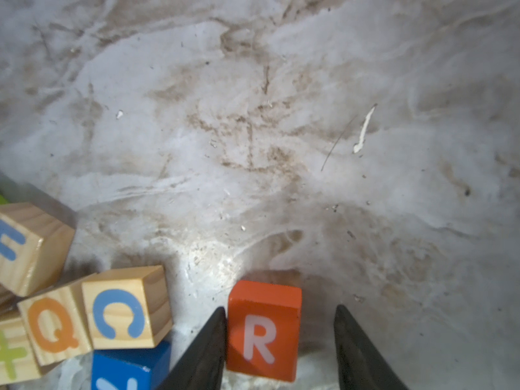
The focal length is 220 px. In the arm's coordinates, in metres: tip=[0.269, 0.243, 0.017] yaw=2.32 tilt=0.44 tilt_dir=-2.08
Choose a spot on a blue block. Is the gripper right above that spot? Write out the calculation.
Blue block: at (123, 369)
Spot straight below the gripper: (282, 318)
Error right in the image ≈ -0.068 m
Error up in the image ≈ -0.020 m
Image right, in the arm's axes = (cos(yaw), sin(yaw)) = (cos(2.32), sin(2.32)) = (-0.681, 0.732)
Image up, in the arm's axes = (-sin(yaw), cos(yaw)) = (-0.732, -0.681)
Move = error right * image right + error up * image up = -0.068 * (-0.681, 0.732) + (-0.020) * (-0.732, -0.681) = (0.061, -0.036) m
Goal = tip + move = (0.269, 0.243) + (0.061, -0.036) = (0.330, 0.207) m
Distance to move = sqrt(0.061^2 + (-0.036)^2) = 0.071 m
Lined up (within 0.02 m)? 0.071 >= 0.02, so no
